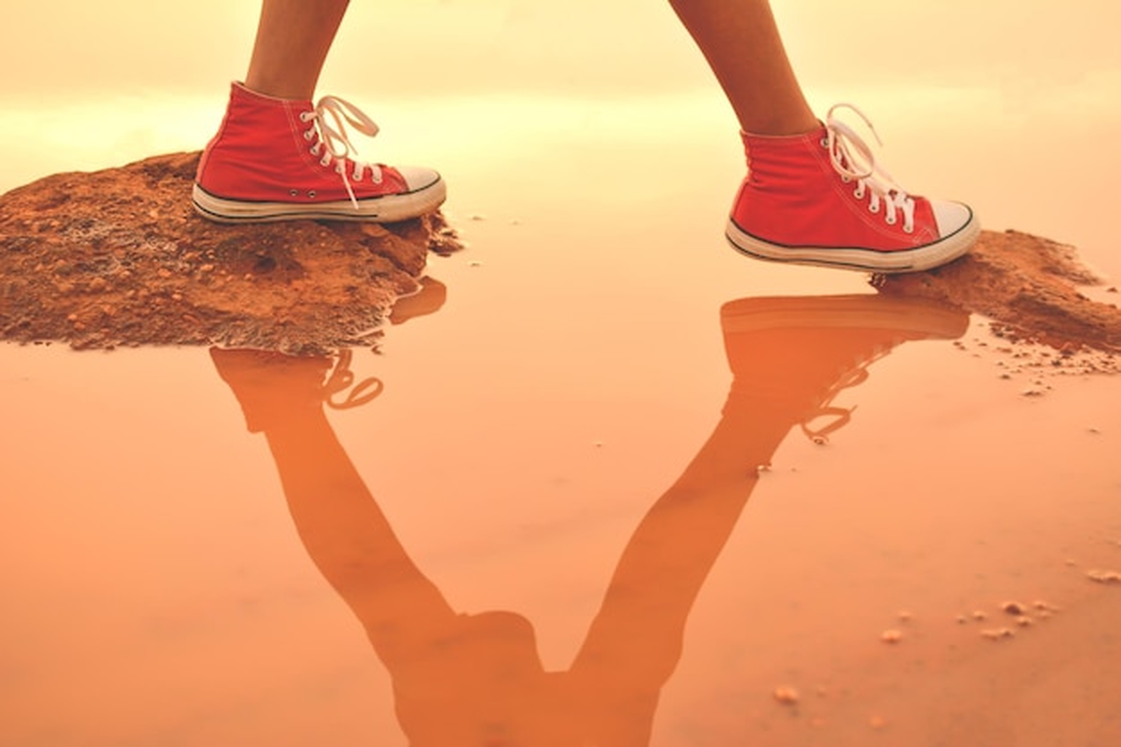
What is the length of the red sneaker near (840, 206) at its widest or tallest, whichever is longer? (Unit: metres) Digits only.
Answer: 0.25
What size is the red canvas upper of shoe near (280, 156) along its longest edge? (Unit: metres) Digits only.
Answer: 0.21
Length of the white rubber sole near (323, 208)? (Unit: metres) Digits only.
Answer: 0.27
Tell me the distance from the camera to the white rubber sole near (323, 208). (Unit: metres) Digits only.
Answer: 1.94
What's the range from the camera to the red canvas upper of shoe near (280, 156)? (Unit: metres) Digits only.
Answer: 1.90
